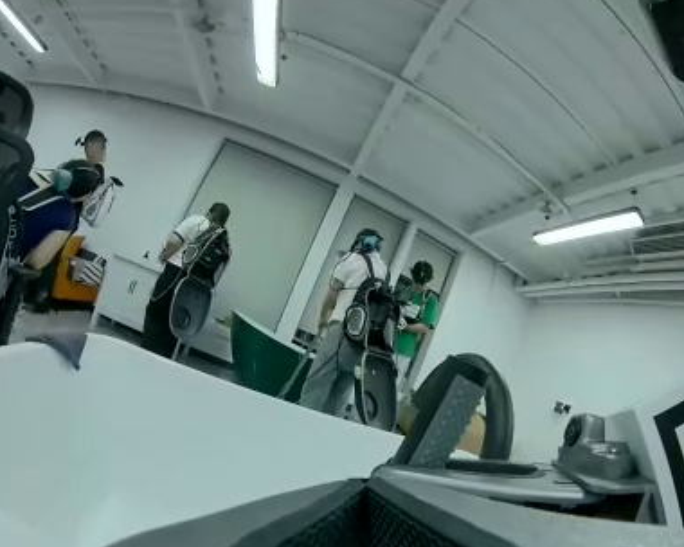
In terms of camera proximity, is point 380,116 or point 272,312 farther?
point 272,312

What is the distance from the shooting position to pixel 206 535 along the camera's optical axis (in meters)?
0.058

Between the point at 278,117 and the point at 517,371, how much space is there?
477.5 centimetres

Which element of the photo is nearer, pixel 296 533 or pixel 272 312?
pixel 296 533

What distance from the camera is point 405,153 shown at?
10.000 ft

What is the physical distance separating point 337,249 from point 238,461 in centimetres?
309.5

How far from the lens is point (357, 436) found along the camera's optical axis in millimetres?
762

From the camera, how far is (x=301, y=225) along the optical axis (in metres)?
3.487

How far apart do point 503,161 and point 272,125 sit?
8.463 ft

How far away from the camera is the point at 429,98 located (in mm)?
1983

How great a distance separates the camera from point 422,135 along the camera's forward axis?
2687 mm

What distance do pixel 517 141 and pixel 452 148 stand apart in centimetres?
64.7

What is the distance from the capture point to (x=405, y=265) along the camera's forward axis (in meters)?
3.688

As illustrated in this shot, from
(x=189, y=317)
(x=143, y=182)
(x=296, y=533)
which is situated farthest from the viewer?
(x=143, y=182)

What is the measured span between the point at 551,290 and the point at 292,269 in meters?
3.541

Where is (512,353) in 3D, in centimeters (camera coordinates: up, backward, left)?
(-114.6, -367.9, -268.2)

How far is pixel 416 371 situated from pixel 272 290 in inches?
84.62

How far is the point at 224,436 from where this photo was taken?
22.27 inches

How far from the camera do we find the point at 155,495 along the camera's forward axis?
33.8 cm

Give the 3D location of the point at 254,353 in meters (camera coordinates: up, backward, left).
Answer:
(-0.698, -2.335, 0.801)

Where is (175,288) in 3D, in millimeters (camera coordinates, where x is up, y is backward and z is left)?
(-67, -1961, 1280)

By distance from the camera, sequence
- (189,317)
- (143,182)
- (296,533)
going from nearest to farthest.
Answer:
1. (296,533)
2. (189,317)
3. (143,182)

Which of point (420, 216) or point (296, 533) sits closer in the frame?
point (296, 533)
